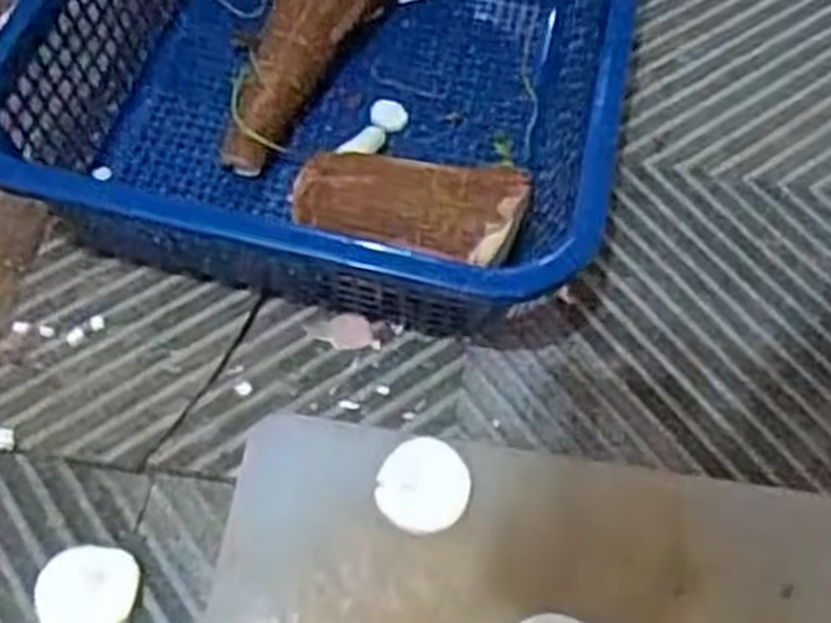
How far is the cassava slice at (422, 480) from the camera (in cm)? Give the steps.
Endpoints: (421, 436), (421, 535)
Actual size: about 4.0 cm
Size in the image = 535 - 436 = 99 px
Focal length: about 980 px
Distance = focal length * actual size / size in the image = 980 * 4.0 / 99 = 39.6 cm
